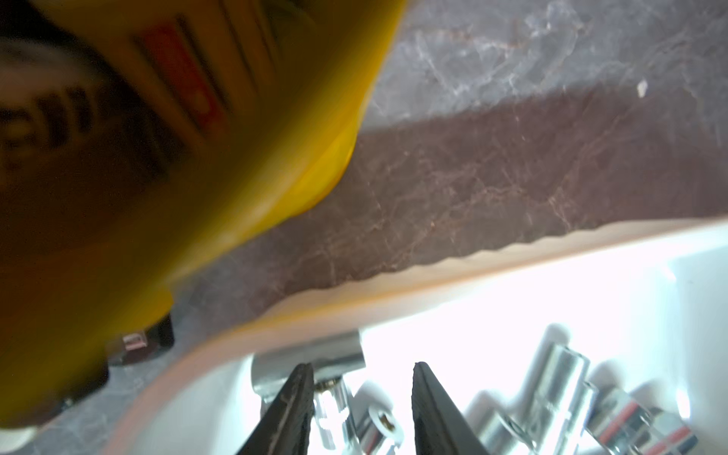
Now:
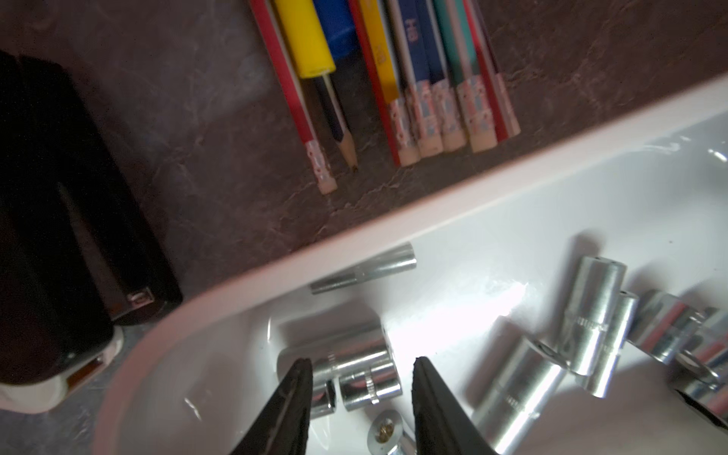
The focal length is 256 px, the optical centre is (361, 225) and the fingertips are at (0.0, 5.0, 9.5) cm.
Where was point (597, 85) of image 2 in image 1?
[568, 209]
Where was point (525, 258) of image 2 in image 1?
[504, 341]
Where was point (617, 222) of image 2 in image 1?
[584, 318]
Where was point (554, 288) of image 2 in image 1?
[528, 369]
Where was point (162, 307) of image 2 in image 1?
[153, 352]
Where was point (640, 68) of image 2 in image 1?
[602, 202]
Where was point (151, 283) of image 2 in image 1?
[146, 325]
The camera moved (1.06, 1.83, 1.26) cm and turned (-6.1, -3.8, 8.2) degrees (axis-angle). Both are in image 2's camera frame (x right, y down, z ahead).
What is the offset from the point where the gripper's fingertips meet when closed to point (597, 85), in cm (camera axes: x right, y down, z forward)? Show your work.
Same point in image 1: (568, 209)
Lens distortion: small, but non-square pixels can throw off triangulation
Depth by eye ≈ 10.4 cm
Right of the camera ≈ 9.7 cm
Down from the camera ≈ -5.4 cm
Offset = (right, down, depth) - fingertips = (9.7, -5.4, 10.4) - (0.0, 5.0, 9.5) = (9.7, -10.4, 0.9) cm
Would the fingertips close on that exact spot? no
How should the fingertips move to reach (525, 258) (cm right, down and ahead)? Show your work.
Same point in image 1: (504, 341)
Lens distortion: small, but non-square pixels can throw off triangulation
Depth by eye ≈ 11.5 cm
Right of the camera = (x - centre x) * depth / focal length = (525 - 361) * 11.5 / 256 = 7.4 cm
Down from the camera = (y - centre y) * depth / focal length = (258 - 225) * 11.5 / 256 = 1.5 cm
Offset = (right, down, depth) - fingertips = (7.4, 1.5, 11.5) - (0.0, 5.0, 9.5) = (7.4, -3.5, 2.0) cm
Would the fingertips close on that exact spot? no
